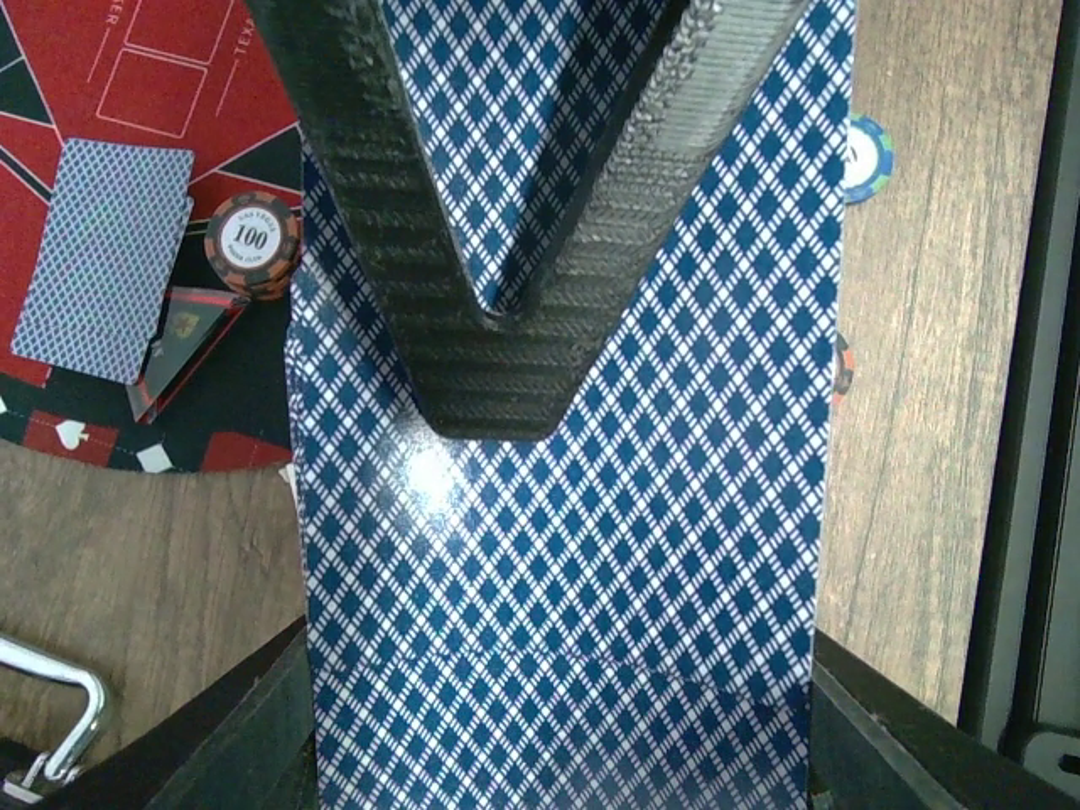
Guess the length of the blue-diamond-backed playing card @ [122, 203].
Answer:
101 millimetres
